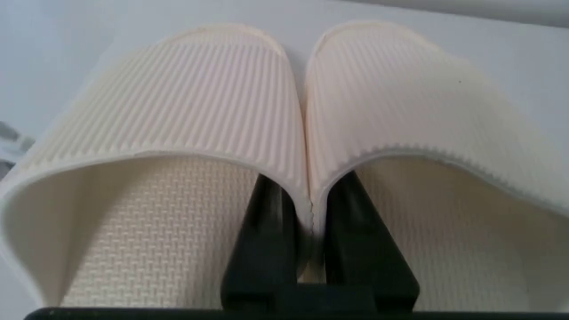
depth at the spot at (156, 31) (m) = 0.23
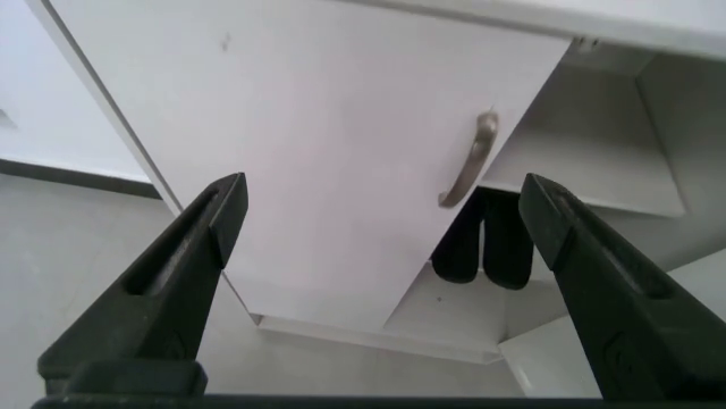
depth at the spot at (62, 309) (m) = 0.81
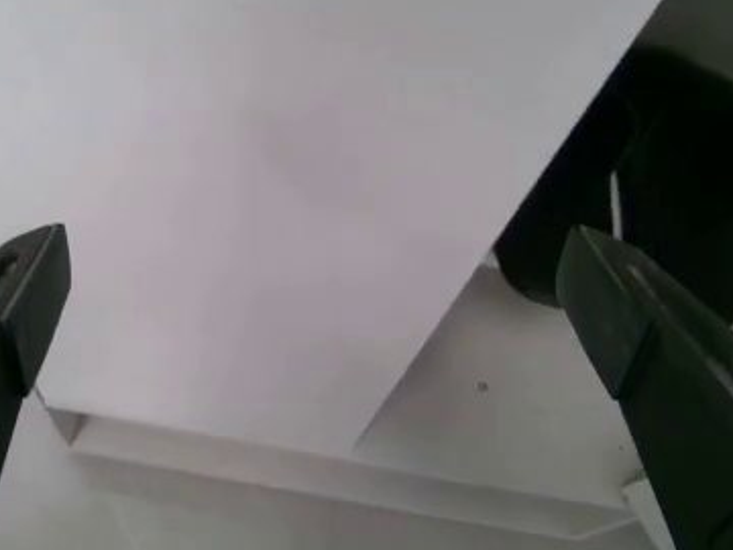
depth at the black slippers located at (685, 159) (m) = 0.44
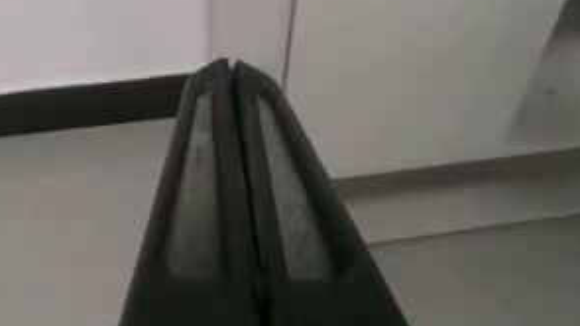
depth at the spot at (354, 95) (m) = 0.57
